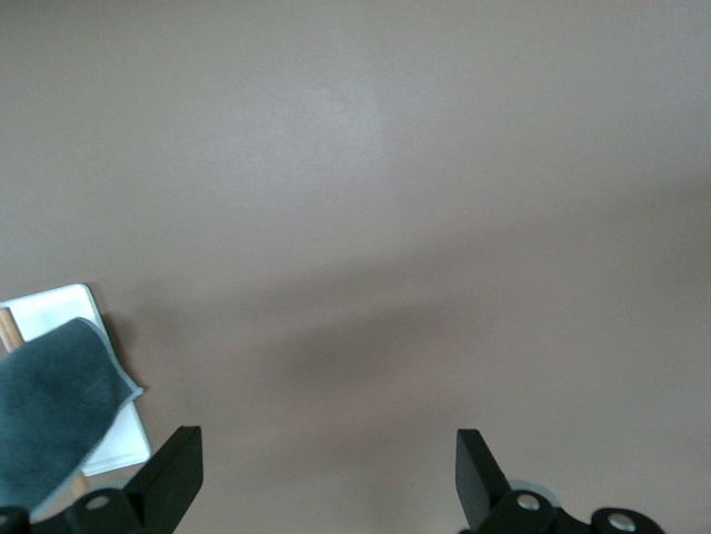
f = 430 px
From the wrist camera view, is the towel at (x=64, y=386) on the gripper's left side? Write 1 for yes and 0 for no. 1
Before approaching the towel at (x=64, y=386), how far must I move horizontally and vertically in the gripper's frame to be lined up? It's 29.4 cm left and 8.0 cm down in the gripper's frame.
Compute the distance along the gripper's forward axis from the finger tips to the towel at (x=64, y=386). The towel at (x=64, y=386) is 27.0 cm ahead.
